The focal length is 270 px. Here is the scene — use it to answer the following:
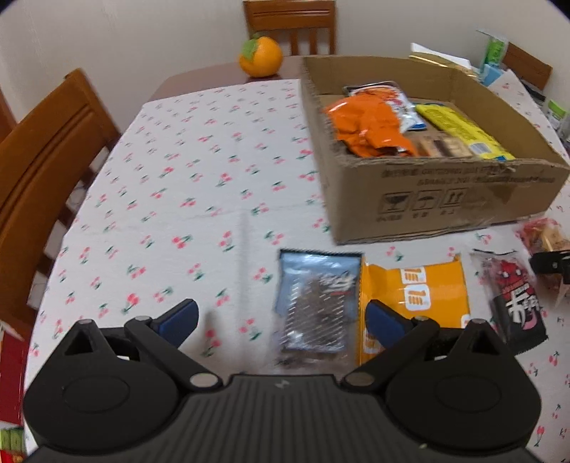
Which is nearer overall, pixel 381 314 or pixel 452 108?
pixel 381 314

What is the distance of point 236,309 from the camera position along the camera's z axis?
0.169m

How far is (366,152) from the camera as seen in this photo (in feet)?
0.701

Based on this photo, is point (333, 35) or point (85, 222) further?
point (333, 35)

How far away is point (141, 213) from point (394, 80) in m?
0.365

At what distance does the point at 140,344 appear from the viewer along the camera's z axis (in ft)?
0.240

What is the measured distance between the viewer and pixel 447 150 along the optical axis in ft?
0.663

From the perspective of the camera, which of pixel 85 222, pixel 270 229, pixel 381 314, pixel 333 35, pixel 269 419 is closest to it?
pixel 269 419

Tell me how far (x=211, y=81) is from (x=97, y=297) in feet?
1.393

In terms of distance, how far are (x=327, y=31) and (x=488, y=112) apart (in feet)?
3.141

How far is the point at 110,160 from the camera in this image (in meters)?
0.296

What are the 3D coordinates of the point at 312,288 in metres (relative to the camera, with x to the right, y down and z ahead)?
(0.020, 0.033, 0.174)

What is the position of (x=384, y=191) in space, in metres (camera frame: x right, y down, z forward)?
(0.061, -0.028, 0.147)

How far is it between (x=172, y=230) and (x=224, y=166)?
0.086 m

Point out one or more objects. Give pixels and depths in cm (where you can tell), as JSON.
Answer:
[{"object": "wooden chair", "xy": [292, 25], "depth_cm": 83.1}, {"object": "blue packet", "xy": [316, 303], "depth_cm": 16.7}, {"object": "orange fruit", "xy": [259, 57], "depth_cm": 36.8}, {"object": "yellow pack", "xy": [463, 131], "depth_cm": 22.7}, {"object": "orange bag", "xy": [367, 124], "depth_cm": 21.5}, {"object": "orange packet", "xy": [416, 295]}]

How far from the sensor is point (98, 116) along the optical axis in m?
0.334

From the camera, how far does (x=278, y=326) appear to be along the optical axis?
0.160 metres

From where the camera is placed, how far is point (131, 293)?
179 mm
